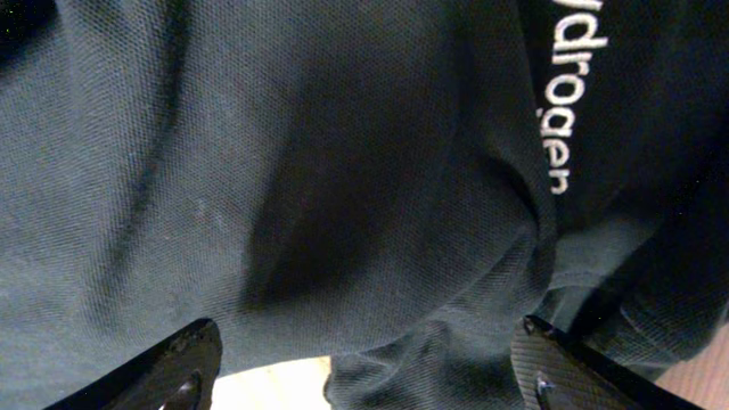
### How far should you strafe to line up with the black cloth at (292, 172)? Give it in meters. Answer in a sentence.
Relative to the jaws, the side-to-side position of the black cloth at (292, 172) is 0.02 meters to the left.

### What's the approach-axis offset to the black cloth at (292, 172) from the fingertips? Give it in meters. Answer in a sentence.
The fingertips would come level with the black cloth at (292, 172) after a forward move of 0.02 meters.

